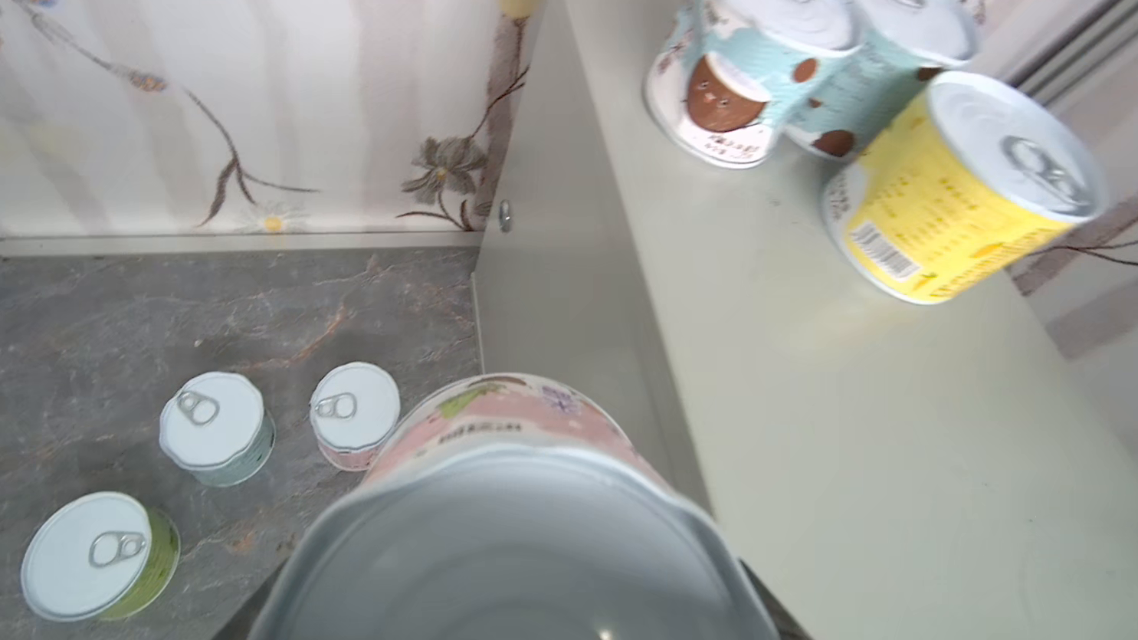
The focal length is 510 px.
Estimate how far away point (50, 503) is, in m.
0.41
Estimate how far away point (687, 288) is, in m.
0.21
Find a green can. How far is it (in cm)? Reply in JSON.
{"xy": [100, 562], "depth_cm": 35.5}
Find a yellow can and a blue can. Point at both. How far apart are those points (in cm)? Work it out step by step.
Yellow can: pixel (973, 178), depth ≈ 19.4 cm
Blue can: pixel (769, 28), depth ≈ 20.2 cm
Difference across the image ≈ 9.3 cm
Depth difference = 20.2 − 19.4 = 0.8 cm
Total distance = √(difference across the image² + depth difference²) = √(9.3² + 0.8²) = 9.3 cm
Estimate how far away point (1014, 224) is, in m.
0.20
